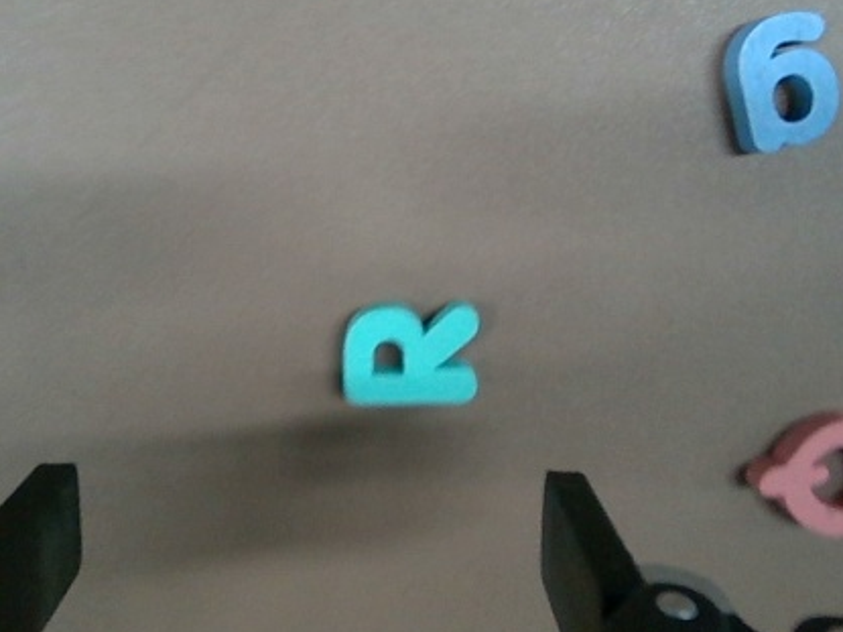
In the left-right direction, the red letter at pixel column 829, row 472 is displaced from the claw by 0.14 m right.
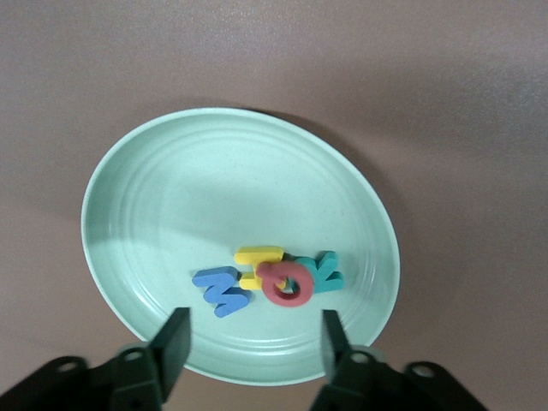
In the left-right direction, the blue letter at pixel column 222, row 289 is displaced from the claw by 0.03 m left.
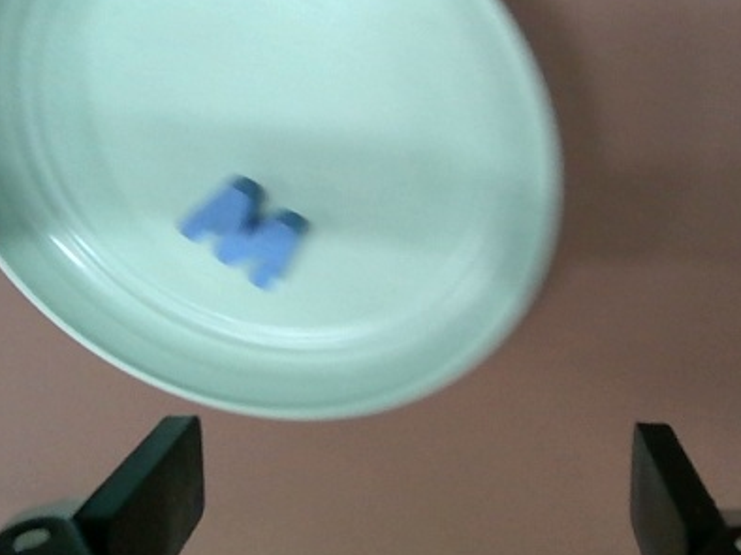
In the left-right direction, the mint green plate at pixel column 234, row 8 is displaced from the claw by 0.06 m left.
